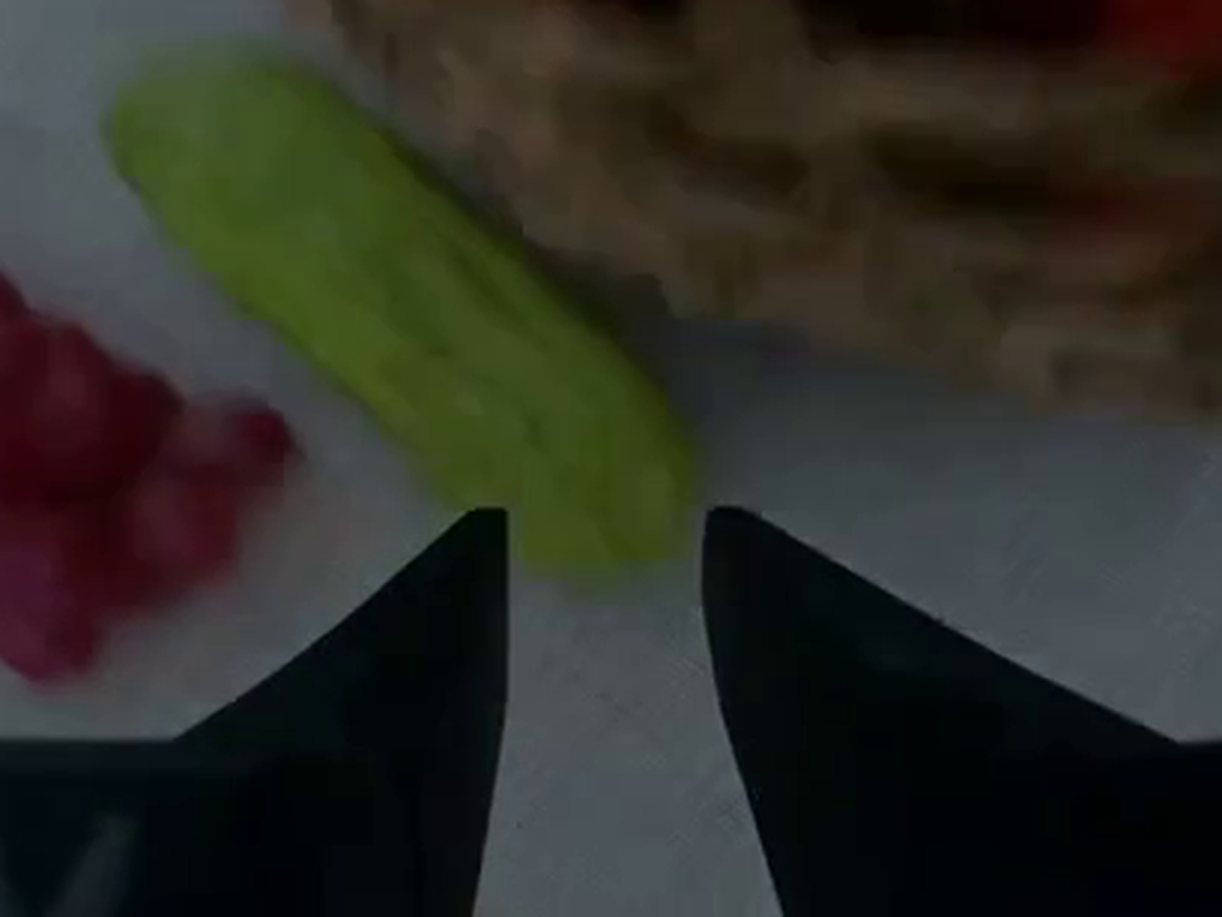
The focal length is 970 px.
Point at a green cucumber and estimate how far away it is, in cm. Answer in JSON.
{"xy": [410, 309], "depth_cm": 15.9}
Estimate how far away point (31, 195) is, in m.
0.195
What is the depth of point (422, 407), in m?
0.159
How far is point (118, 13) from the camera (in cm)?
19.9
